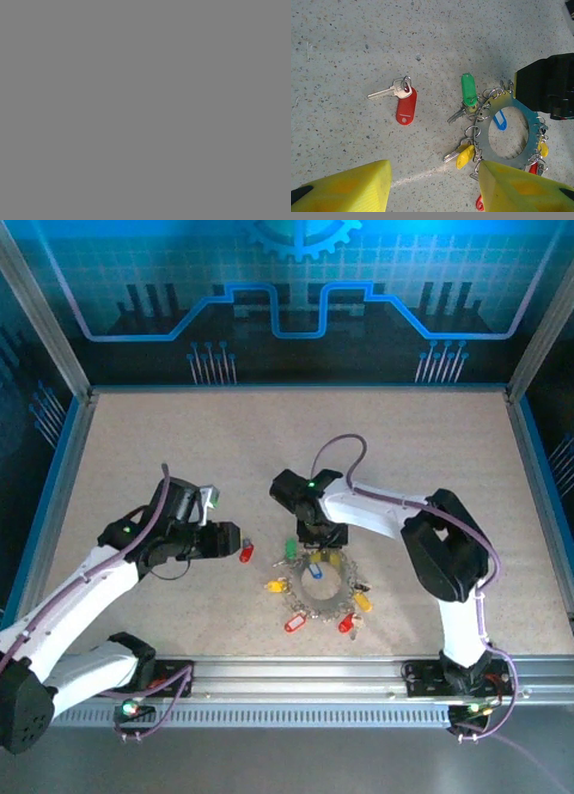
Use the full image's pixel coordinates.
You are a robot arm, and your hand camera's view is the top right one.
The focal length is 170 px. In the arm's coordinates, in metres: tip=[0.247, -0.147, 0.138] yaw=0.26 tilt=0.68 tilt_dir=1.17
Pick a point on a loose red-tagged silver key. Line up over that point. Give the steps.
Loose red-tagged silver key: at (406, 105)
Where the gripper would land: (388, 138)
Error right in the picture ≈ 0.021 m
Error up in the picture ≈ 0.039 m
Picture right, in the arm's axes = (cos(yaw), sin(yaw)) = (cos(0.26), sin(0.26)) = (0.966, 0.257)
Picture up, in the arm's axes = (-sin(yaw), cos(yaw)) = (-0.257, 0.966)
Move = error right × picture right + error up × picture up = 0.021 × (0.966, 0.257) + 0.039 × (-0.257, 0.966) = (0.010, 0.043) m
Target = tip + move = (0.247, -0.147) + (0.010, 0.043) = (0.257, -0.104) m
Length of the move = √(0.010² + 0.043²) = 0.044 m
Already lined up (within 0.02 m)? 0.044 ≥ 0.02, so no
